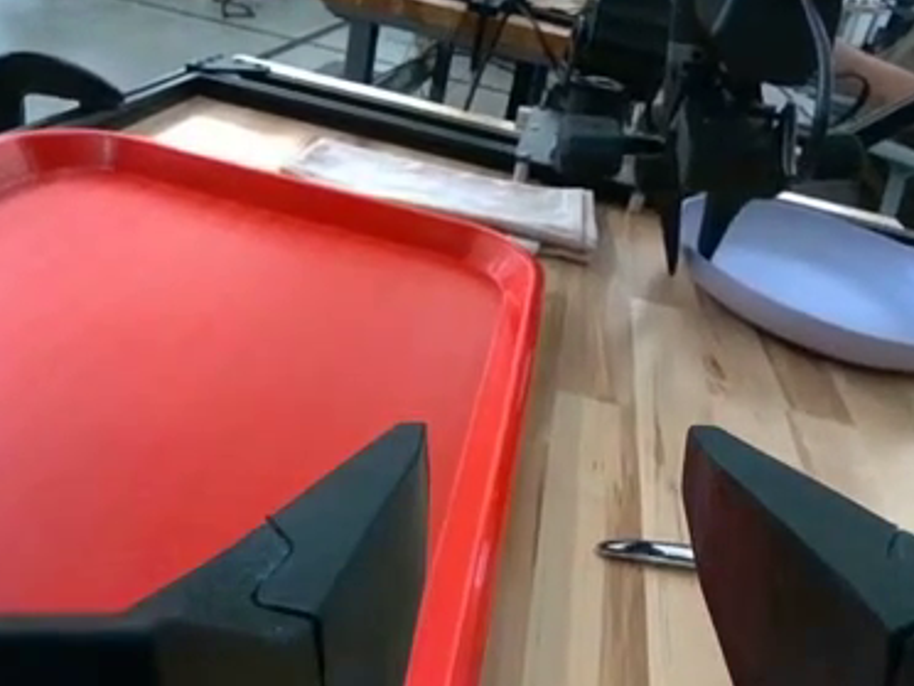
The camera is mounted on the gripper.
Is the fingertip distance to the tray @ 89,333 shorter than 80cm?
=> Yep
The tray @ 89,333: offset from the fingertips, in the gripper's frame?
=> 20.6cm left; 7.6cm down; 25.9cm forward
